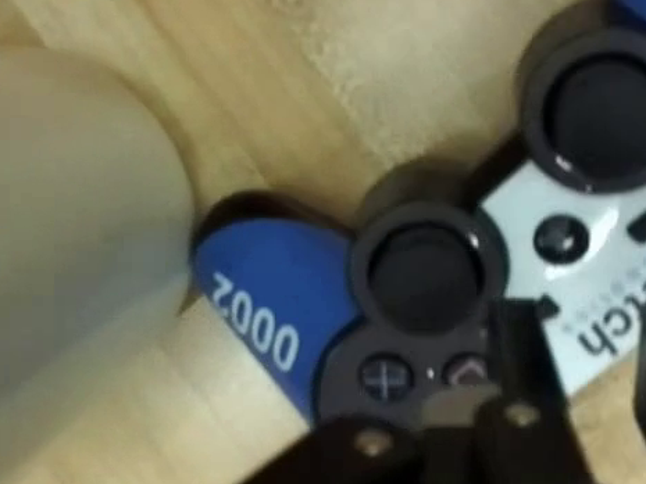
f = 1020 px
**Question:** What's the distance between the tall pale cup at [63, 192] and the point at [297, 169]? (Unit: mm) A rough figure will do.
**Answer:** 71 mm

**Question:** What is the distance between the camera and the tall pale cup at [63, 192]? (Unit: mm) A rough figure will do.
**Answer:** 192 mm

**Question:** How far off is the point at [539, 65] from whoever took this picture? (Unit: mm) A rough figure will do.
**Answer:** 168 mm

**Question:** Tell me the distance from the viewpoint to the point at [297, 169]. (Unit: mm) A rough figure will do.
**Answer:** 249 mm

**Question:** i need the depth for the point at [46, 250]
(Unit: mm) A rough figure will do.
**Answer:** 179 mm

